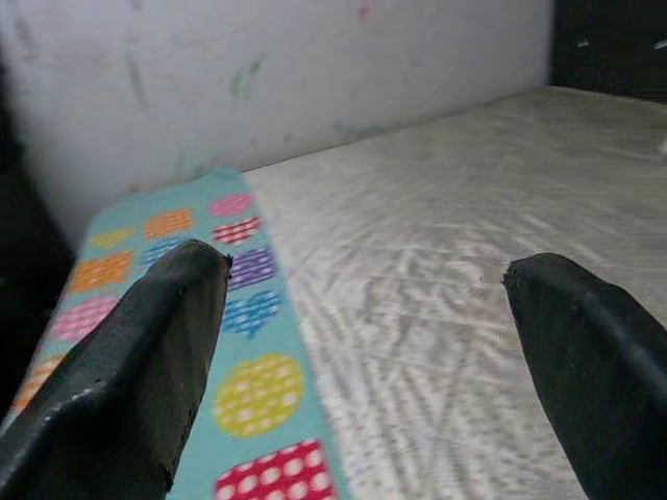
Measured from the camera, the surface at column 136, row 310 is 0.068 m away.
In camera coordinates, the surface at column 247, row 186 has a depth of 1.253 m.
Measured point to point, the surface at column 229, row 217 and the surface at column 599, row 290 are 1.069 m apart.
